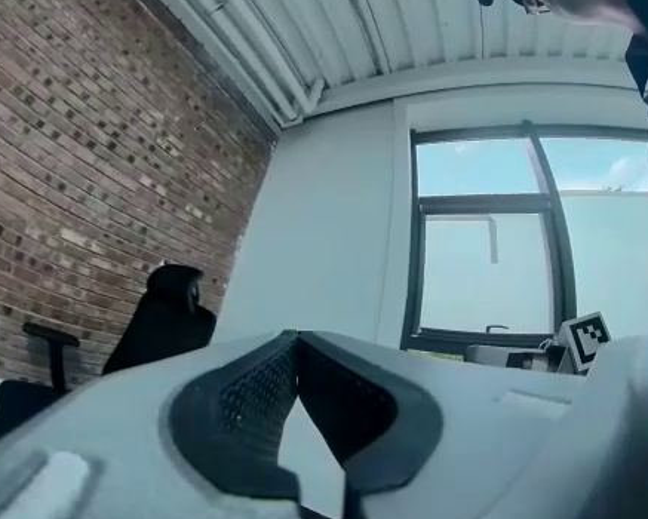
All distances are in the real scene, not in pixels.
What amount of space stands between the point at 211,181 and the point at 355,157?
95.9 centimetres

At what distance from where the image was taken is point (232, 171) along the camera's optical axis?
137.4cm

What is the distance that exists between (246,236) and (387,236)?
977 millimetres

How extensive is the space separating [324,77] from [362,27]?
52.7 centimetres

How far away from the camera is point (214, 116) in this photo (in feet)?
3.780

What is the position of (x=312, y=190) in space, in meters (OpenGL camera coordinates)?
(-0.074, 0.462, -1.450)

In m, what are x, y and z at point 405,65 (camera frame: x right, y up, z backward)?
(0.670, 1.406, -1.277)

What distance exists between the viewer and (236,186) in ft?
4.692

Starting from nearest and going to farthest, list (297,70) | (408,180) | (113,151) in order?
1. (113,151)
2. (408,180)
3. (297,70)

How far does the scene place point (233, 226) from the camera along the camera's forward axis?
1.456 meters

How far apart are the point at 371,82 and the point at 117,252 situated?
1998mm

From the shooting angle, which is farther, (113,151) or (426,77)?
(426,77)

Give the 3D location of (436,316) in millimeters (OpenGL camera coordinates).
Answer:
(642, -336, -1246)

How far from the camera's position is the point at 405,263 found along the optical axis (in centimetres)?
107.5

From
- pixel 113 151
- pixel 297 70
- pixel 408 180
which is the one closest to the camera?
pixel 113 151

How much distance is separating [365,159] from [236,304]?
4.158 feet

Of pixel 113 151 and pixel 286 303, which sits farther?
pixel 286 303

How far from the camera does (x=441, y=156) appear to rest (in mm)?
1528

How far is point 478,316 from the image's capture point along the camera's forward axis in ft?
3.792

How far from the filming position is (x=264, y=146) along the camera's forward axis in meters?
1.641

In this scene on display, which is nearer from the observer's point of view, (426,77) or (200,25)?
(200,25)

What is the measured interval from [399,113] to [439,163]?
484mm

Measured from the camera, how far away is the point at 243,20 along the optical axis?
76.4cm
